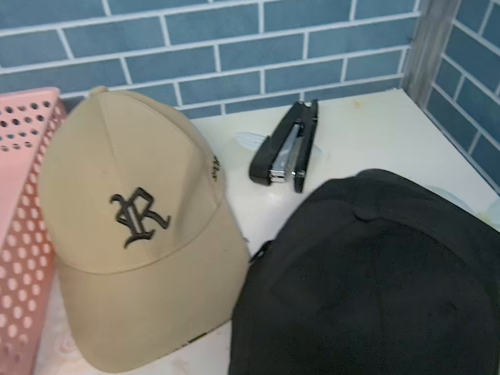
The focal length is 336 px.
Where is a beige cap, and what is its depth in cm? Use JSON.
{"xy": [135, 218], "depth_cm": 28.5}
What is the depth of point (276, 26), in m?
0.440
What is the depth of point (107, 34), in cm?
43.2
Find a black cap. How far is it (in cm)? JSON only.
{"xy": [369, 295], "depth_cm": 19.2}
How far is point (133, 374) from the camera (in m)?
0.265
